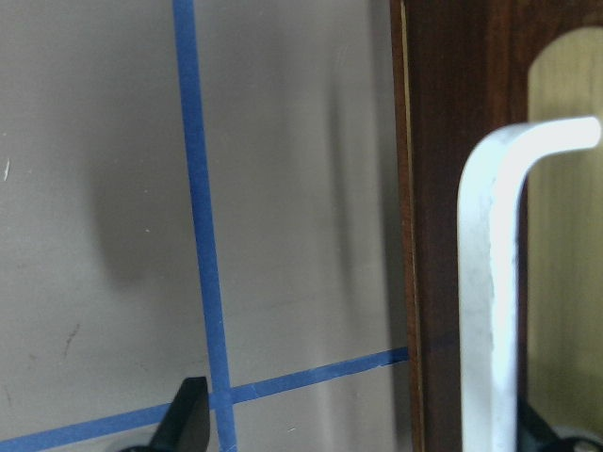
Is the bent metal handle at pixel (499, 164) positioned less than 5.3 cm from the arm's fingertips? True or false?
False
